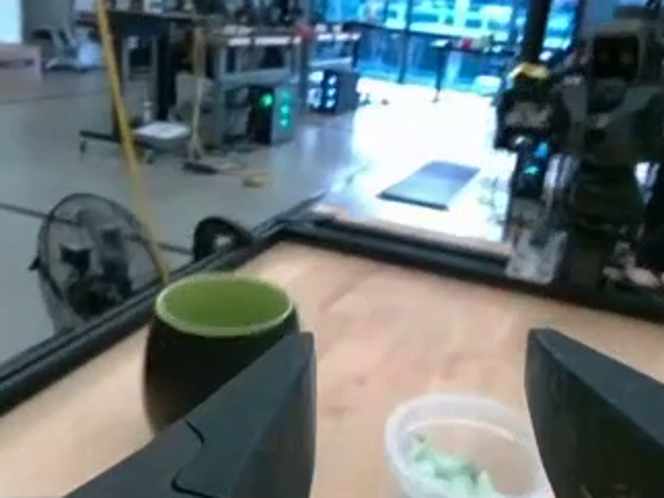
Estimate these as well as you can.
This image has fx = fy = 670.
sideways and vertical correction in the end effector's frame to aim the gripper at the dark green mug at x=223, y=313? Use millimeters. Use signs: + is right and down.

[-100, 147]

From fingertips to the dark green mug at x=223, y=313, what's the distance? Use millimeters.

354

